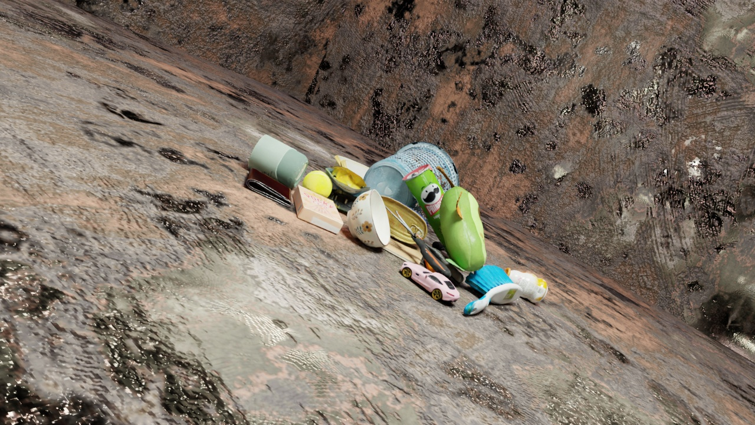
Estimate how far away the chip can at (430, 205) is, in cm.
127.3
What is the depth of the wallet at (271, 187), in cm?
107.3
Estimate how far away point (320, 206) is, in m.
1.061
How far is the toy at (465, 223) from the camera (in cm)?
114.9
